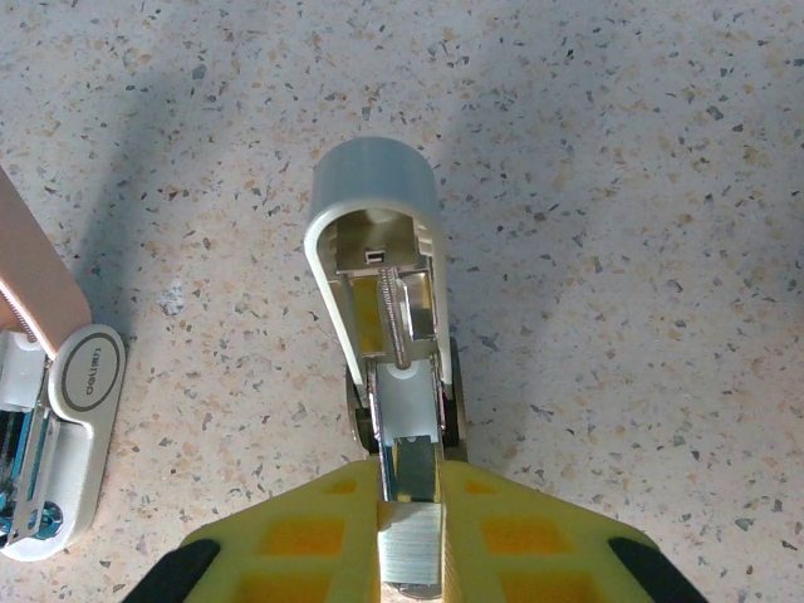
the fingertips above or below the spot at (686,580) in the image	Above
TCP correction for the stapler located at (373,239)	Left: 0 inches, up: 2 inches
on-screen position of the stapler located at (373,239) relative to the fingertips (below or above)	Above
